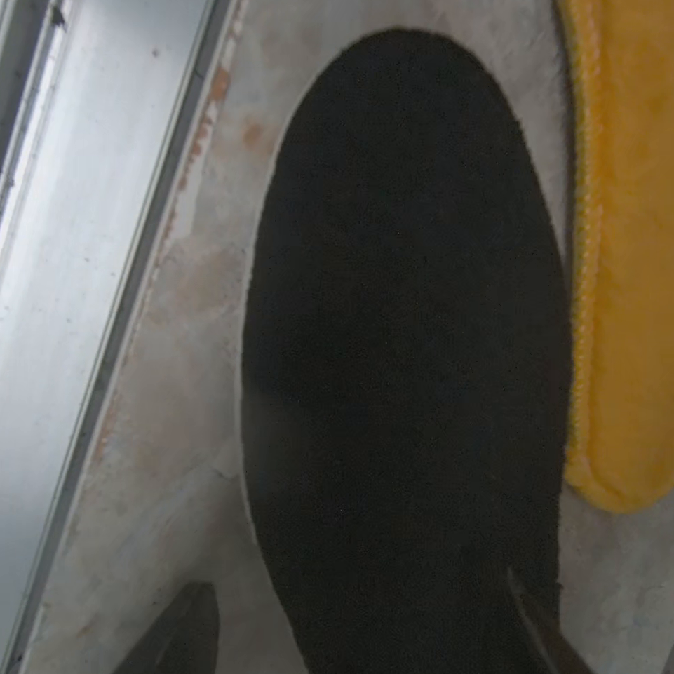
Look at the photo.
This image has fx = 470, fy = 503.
Quick check: fingertips to the smooth black insole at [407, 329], along the approach axis, how far?
1) 43mm 2) 30mm
2

Is the gripper lined up with the smooth black insole to within 19mm?
1) Yes 2) No
2

